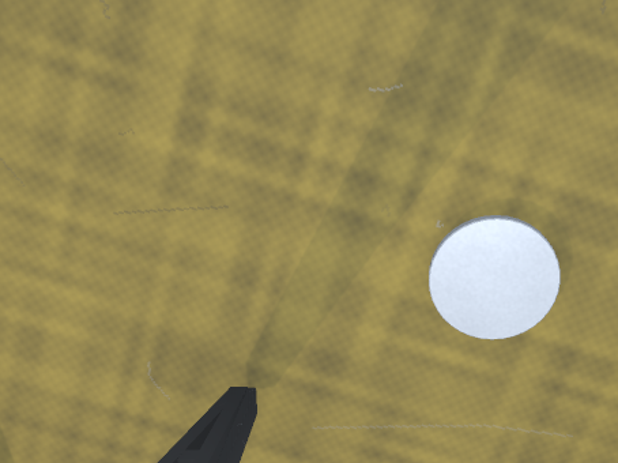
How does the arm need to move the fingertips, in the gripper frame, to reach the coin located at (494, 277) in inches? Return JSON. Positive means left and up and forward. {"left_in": -0.3, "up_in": 1.0, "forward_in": 0.0}
